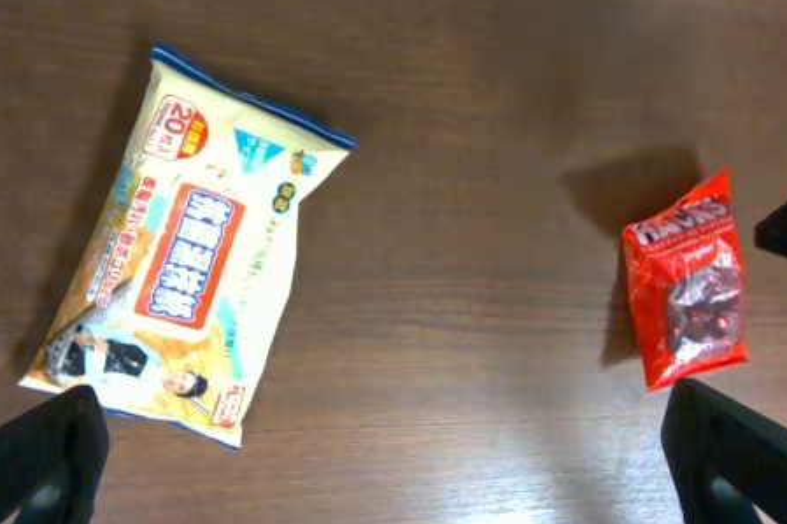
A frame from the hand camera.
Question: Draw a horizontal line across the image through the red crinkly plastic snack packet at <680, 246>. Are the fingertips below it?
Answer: Yes.

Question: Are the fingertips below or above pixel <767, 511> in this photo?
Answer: The fingertips appear above pixel <767, 511> in the photo.

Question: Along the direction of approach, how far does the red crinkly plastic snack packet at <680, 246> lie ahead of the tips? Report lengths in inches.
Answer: 11.9in from the fingertips.

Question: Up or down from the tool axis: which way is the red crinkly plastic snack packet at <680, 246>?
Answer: Shift down.

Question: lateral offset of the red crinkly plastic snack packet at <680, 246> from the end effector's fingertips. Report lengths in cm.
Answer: About 22.1cm right, I think.

